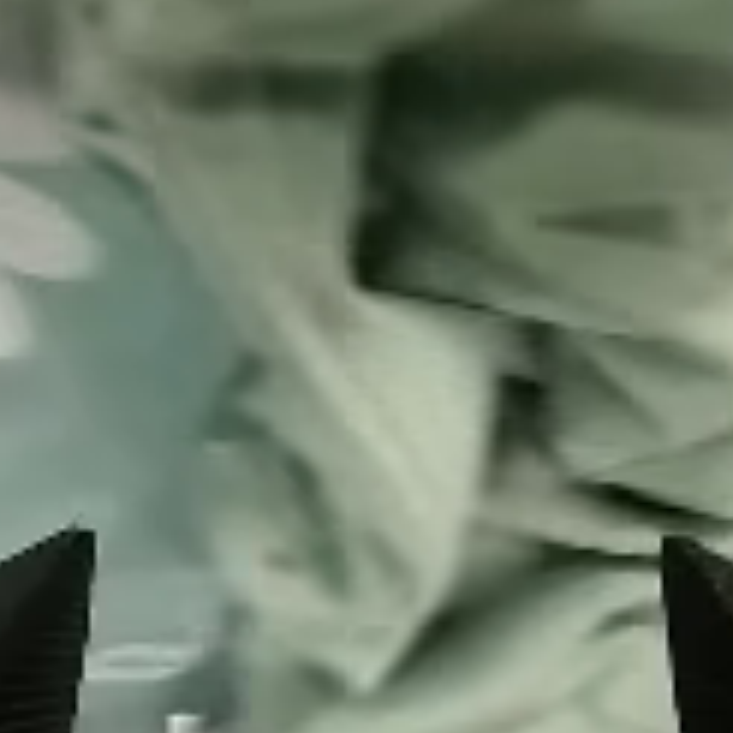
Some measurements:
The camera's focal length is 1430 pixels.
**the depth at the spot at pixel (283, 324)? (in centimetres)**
27.8 centimetres

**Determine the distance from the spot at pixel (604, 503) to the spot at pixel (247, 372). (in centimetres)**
10.0 centimetres

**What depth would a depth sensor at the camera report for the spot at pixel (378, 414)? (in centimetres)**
28.9 centimetres

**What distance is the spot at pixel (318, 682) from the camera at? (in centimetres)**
30.0 centimetres

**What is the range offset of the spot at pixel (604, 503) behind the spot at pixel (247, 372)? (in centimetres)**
5.3 centimetres

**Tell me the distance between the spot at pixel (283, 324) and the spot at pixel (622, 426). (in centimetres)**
9.2 centimetres

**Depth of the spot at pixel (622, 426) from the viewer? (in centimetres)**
32.7 centimetres

